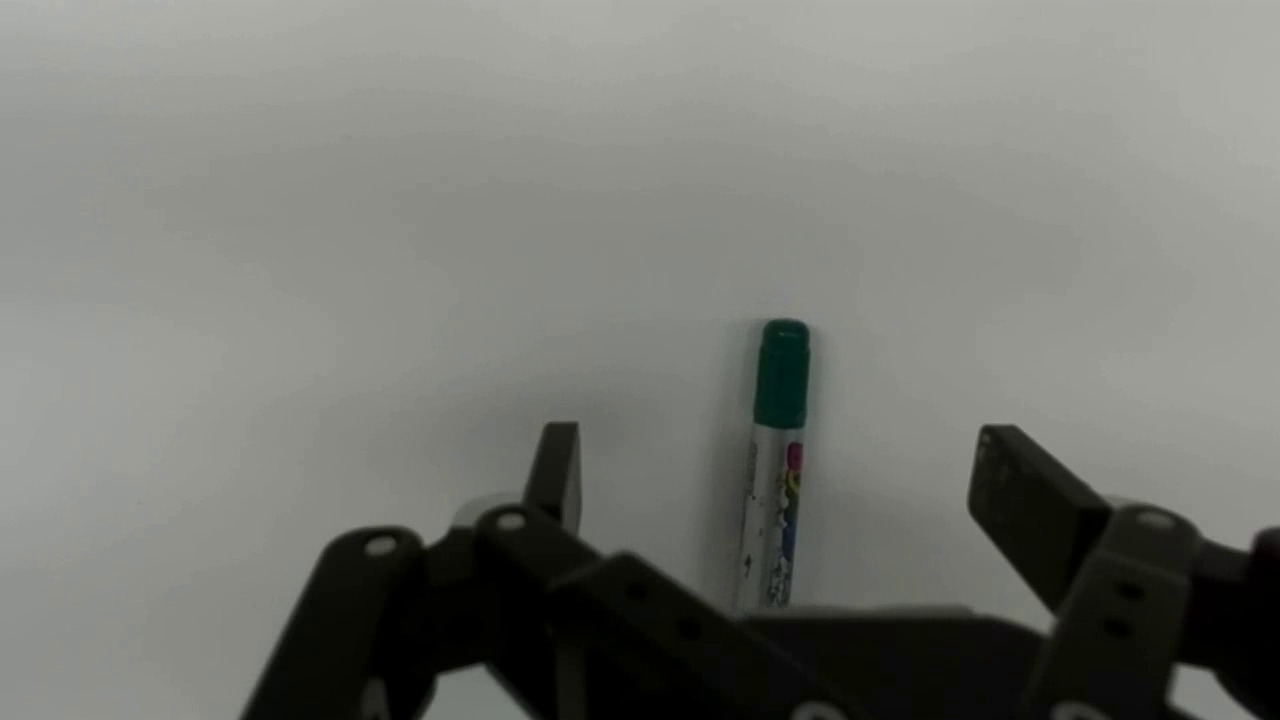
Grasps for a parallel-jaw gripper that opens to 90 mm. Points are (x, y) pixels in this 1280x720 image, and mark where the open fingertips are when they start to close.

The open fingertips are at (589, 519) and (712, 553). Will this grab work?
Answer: No

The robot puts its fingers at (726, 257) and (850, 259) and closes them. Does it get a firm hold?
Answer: No

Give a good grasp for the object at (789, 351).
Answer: [[711, 458], [827, 463]]

